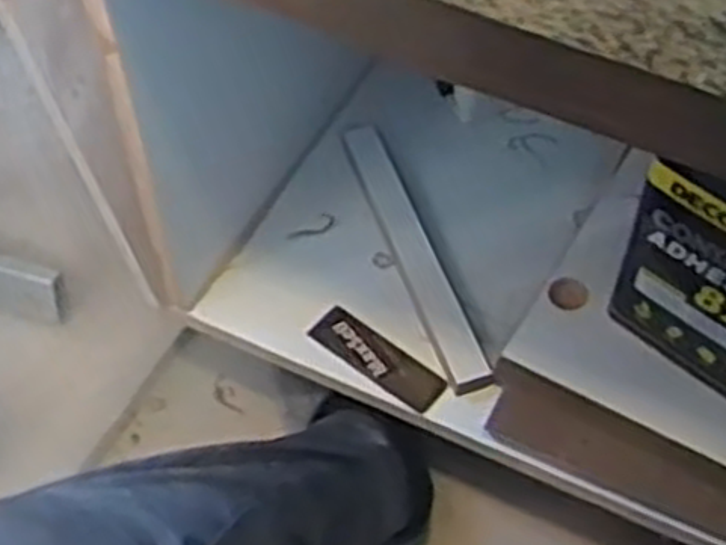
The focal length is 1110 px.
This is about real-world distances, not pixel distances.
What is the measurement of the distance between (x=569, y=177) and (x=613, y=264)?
5.86 inches

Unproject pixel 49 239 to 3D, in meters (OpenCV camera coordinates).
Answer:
(-0.320, -0.034, 1.149)

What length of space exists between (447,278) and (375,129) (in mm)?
194

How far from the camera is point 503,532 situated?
102.3 cm

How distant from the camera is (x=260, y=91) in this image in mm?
1024

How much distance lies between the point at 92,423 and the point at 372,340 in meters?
0.317

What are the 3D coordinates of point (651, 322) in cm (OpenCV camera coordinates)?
(23.8, 4.1, 90.1)

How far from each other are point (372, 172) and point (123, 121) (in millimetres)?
325

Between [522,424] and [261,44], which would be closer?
[522,424]

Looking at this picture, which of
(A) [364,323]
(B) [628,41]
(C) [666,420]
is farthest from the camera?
(A) [364,323]

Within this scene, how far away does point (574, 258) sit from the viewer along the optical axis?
3.156ft

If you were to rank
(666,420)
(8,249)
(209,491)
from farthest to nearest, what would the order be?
(8,249), (666,420), (209,491)

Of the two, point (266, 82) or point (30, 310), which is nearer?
point (266, 82)

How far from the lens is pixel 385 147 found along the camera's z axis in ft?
3.621

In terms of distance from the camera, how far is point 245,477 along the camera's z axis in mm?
815

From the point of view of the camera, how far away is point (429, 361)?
0.965 metres

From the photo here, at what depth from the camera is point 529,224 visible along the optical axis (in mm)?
1062

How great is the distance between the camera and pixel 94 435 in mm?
1107

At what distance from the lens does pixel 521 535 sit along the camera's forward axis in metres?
1.020

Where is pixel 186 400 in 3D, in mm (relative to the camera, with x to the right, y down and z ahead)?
(-176, 128, 1118)

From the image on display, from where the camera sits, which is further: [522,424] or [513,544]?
[513,544]

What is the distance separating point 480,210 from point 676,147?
1.612 feet

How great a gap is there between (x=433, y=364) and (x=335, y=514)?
0.155 metres
